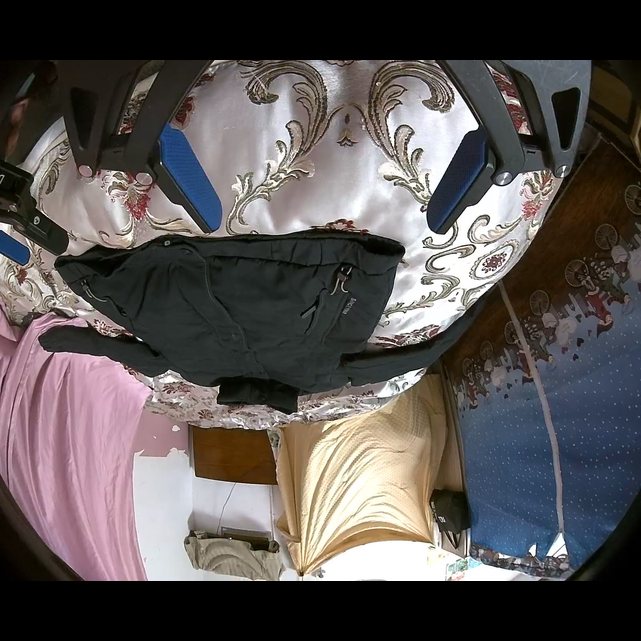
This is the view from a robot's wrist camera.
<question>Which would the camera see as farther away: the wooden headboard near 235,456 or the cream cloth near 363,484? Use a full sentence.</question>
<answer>Of the two, the wooden headboard near 235,456 and the cream cloth near 363,484, the farther is the wooden headboard.</answer>
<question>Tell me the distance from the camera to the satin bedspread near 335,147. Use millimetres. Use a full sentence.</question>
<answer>The estimated depth of the satin bedspread near 335,147 from the camera is 147 mm.</answer>
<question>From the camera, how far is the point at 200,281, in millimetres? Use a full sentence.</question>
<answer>Measured from the camera, the point at 200,281 is 292 mm away.</answer>
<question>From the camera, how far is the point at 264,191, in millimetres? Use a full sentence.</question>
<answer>From where the picture was taken, the point at 264,191 is about 180 mm away.</answer>
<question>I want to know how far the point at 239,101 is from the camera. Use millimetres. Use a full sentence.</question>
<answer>The distance between the lens and the point at 239,101 is 122 mm.</answer>
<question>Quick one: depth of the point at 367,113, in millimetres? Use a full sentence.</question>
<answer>Relative to the camera, the point at 367,113 sits at a depth of 127 mm.</answer>
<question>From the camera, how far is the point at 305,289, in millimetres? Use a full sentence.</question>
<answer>The range from the camera to the point at 305,289 is 292 mm.</answer>
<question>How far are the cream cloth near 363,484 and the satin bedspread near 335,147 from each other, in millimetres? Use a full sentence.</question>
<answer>The Euclidean distance from the cream cloth near 363,484 to the satin bedspread near 335,147 measures 1797 mm.</answer>
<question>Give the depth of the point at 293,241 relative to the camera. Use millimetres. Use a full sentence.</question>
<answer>Looking through the camera, the point at 293,241 is about 232 mm away.</answer>
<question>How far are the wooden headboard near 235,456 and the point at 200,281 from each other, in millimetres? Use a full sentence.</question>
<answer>Measured point to point, the wooden headboard near 235,456 and the point at 200,281 are 1904 mm apart.</answer>
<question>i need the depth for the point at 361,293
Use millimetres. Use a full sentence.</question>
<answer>In this image, the depth of the point at 361,293 is roughly 303 mm.</answer>
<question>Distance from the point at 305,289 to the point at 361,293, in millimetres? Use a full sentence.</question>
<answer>The 3D distance between the point at 361,293 and the point at 305,289 comes to 70 mm.</answer>
